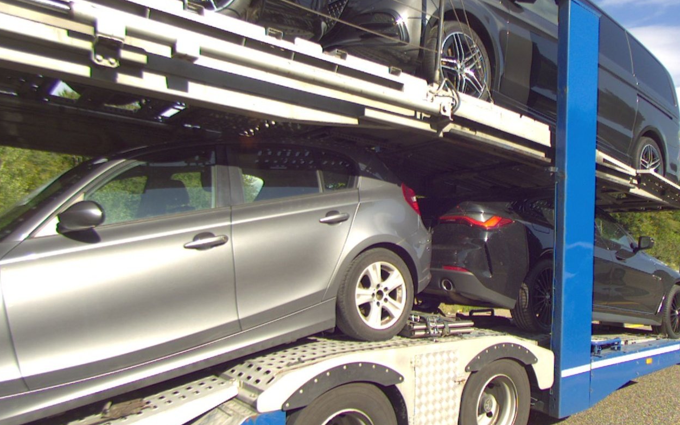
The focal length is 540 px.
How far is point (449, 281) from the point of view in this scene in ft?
14.5

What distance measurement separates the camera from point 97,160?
446 centimetres

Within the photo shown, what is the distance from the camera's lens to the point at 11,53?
2324 millimetres

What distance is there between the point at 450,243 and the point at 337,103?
6.09 ft

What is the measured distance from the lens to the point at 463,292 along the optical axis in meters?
4.40

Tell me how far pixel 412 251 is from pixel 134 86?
2179mm

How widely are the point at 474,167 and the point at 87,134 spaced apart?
3764mm

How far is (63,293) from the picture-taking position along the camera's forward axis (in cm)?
255

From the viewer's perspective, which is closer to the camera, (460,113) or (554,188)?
(460,113)

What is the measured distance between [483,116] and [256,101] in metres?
1.76

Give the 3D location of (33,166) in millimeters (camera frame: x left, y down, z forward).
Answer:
(1607, -225, 3057)

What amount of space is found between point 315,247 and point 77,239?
125cm

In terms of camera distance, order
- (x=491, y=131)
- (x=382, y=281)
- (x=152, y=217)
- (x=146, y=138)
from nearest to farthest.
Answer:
(x=152, y=217) < (x=382, y=281) < (x=491, y=131) < (x=146, y=138)

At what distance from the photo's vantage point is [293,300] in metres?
3.21

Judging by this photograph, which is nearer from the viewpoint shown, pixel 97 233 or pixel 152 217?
pixel 152 217

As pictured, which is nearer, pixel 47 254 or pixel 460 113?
pixel 47 254

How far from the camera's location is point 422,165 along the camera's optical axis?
20.5ft

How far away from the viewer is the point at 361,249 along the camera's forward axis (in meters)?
3.47

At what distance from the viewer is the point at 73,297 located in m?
2.56

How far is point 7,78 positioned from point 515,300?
12.3ft

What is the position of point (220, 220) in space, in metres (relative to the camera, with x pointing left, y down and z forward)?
(0.64, 0.05, 3.00)

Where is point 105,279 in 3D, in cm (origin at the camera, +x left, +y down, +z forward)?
(110, 31, 264)

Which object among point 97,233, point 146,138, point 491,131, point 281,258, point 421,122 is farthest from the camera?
point 146,138
